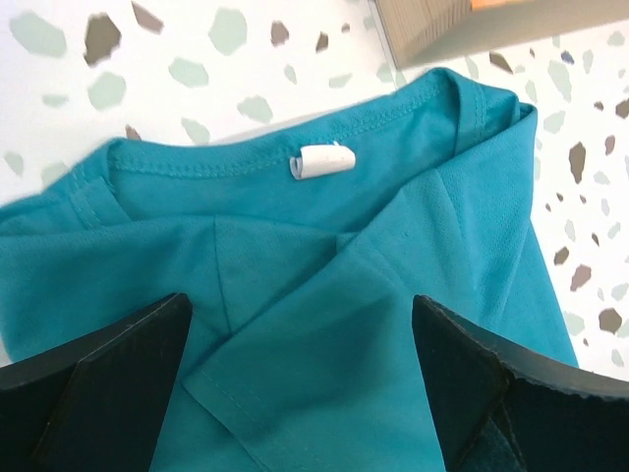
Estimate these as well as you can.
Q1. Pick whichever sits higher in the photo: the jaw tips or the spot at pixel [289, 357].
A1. the jaw tips

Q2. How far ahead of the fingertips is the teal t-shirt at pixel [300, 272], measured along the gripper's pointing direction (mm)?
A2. 17 millimeters

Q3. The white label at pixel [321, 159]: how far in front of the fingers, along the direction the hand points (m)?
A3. 0.055 meters

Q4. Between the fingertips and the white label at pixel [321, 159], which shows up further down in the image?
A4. the fingertips

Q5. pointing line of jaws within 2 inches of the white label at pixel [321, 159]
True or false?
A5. true

